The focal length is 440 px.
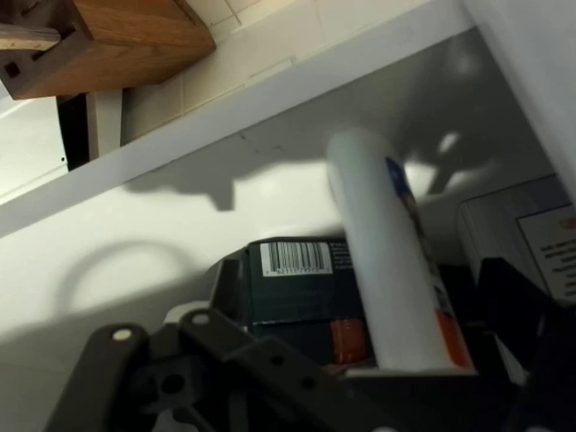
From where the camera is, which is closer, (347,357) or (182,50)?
(347,357)

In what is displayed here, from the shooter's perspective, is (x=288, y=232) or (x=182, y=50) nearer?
(x=288, y=232)

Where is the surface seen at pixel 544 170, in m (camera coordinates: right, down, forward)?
(0.117, -0.021, 0.204)

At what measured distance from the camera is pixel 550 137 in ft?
0.321

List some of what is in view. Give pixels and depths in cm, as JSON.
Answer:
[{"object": "dark green box", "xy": [288, 294], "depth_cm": 20.8}, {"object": "cupboard shelf", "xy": [264, 189], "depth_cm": 18.5}, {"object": "glue", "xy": [388, 252], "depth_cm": 12.9}, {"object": "pale box", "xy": [552, 246], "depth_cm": 19.6}]

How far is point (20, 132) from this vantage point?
1.810 ft

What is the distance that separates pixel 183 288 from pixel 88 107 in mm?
429

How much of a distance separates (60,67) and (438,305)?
1.354 ft

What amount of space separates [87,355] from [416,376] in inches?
2.91

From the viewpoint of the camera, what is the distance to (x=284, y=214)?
0.673 feet

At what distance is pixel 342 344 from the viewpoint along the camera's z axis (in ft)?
0.651

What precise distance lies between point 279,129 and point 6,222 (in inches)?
5.05

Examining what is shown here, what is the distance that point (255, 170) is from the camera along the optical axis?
6.80 inches

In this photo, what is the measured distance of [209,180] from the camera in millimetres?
174

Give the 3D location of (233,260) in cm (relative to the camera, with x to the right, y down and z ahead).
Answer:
(-1.9, 1.5, 15.1)

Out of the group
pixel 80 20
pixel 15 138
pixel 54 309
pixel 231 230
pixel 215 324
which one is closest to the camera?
pixel 215 324

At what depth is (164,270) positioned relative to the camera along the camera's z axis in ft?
0.782

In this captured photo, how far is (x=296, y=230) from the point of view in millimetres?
220
